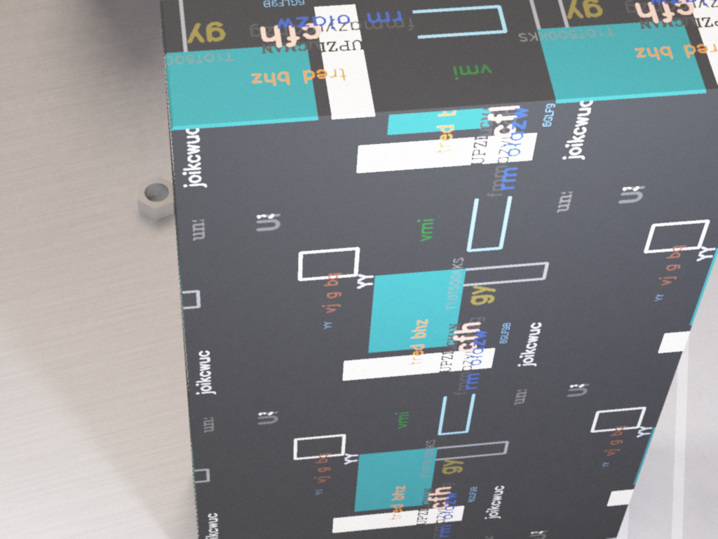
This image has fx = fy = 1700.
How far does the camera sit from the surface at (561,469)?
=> It's 74.3 cm away.
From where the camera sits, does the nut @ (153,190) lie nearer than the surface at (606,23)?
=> no
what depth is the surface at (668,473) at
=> Close to 82.8 cm.
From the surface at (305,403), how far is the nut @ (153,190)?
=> Looks like 27.4 cm.
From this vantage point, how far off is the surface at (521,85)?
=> Approximately 54.7 cm.
